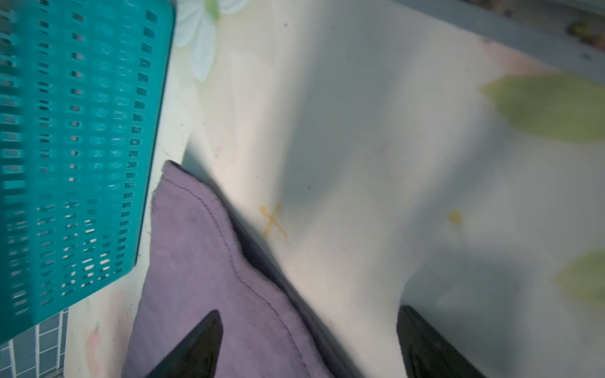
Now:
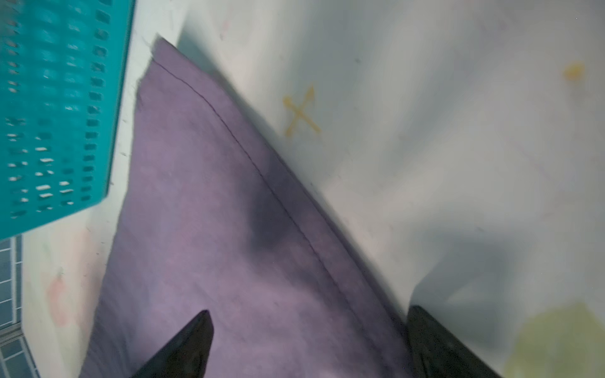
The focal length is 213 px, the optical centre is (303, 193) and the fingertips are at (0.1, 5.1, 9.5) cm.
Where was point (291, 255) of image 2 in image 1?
[270, 328]
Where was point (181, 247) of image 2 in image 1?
[189, 318]
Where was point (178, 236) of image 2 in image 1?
[185, 310]
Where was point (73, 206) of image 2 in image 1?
[109, 277]
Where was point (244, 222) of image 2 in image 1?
[232, 301]
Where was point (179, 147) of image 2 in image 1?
[185, 236]
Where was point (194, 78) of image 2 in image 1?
[193, 187]
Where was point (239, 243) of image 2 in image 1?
[229, 318]
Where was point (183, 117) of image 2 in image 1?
[187, 214]
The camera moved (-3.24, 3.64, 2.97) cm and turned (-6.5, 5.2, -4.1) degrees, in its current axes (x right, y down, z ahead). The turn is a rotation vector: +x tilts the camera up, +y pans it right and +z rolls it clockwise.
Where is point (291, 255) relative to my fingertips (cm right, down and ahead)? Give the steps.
Match in image 1: (270, 328)
Lens distortion: small, but non-square pixels can throw off triangulation
Depth ≈ 12.1 cm
Right of the camera ≈ -0.7 cm
Down from the camera ≈ 3.3 cm
From the fingertips = (right, down, depth) - fingertips = (-0.7, 3.3, 12.1) - (0.1, 5.1, 9.5) = (-0.8, -1.8, 2.6) cm
Between the fingers? no
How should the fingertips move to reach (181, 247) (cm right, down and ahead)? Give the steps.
Match in image 1: (189, 318)
Lens distortion: small, but non-square pixels can throw off triangulation
Depth ≈ 15.3 cm
Right of the camera ≈ -8.8 cm
Down from the camera ≈ 3.6 cm
From the fingertips = (right, down, depth) - fingertips = (-8.8, 3.6, 15.3) - (0.1, 5.1, 9.5) = (-8.9, -1.5, 5.8) cm
Between the fingers? no
